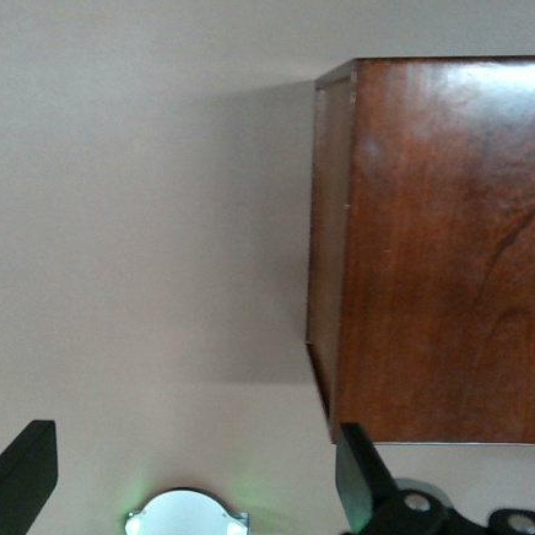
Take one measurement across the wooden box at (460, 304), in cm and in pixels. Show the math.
Physical size ≈ 34.0 cm
Opposite edges: (460, 58), (460, 441)
Size in pixels = 441 - 58 = 383 px
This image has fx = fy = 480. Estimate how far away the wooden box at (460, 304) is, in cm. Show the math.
Distance from the camera = focal length * physical size / size in pixels = 480 * 34.0 / 383 = 42.6 cm
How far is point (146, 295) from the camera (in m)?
0.649
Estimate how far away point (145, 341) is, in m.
0.669
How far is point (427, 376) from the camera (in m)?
0.433
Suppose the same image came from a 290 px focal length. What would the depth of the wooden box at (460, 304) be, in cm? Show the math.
Distance from the camera = focal length * physical size / size in pixels = 290 * 34.0 / 383 = 25.7 cm
